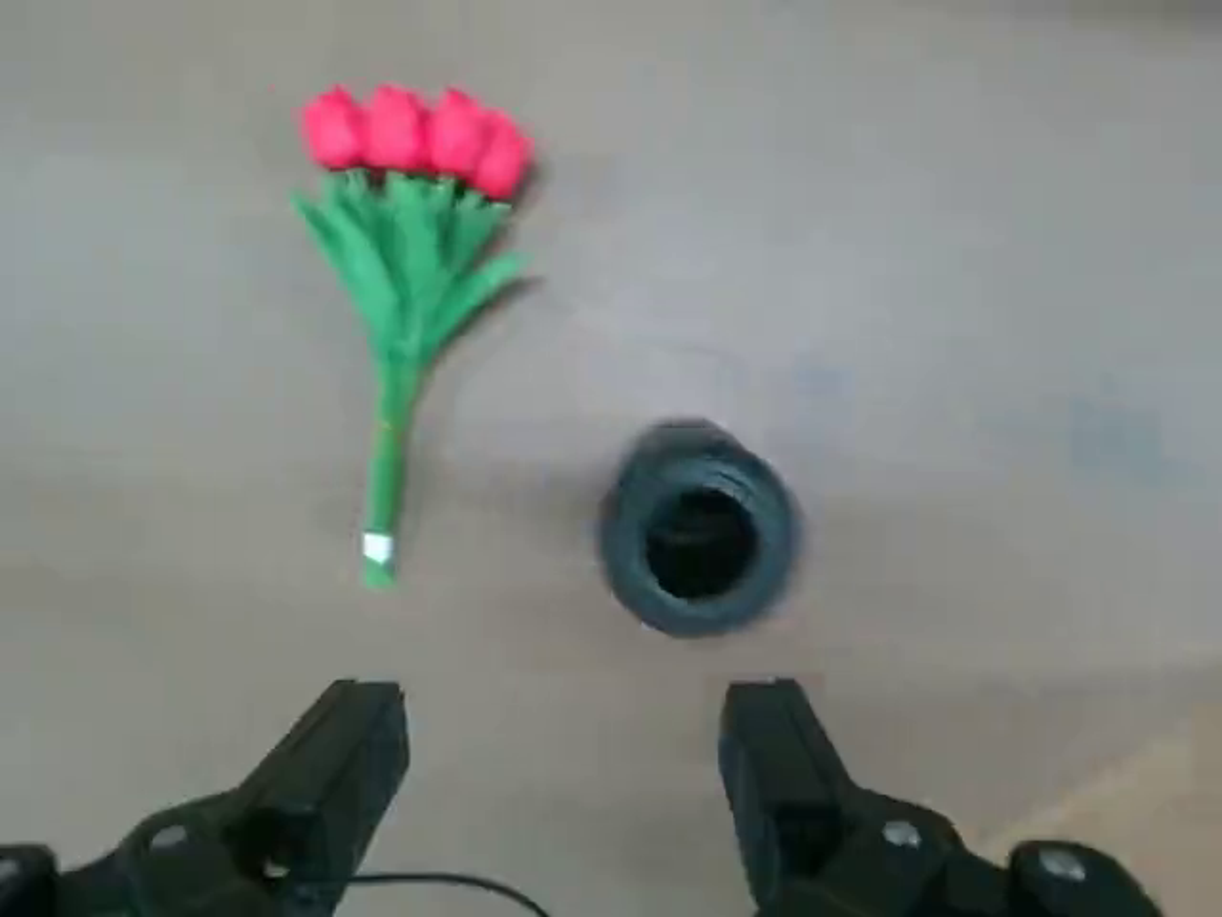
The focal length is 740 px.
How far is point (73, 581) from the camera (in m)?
0.563
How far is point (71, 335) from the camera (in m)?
0.540
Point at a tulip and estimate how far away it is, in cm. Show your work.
Position in the image: (333, 119)
Opposite edges: (333, 88), (333, 169)
Span in the image = 169 - 88 = 81 px
Real span ≈ 4.6 cm
Depth = focal length · real span / span in the image = 740 · 4.6 / 81 = 42.0 cm
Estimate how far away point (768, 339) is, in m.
0.511
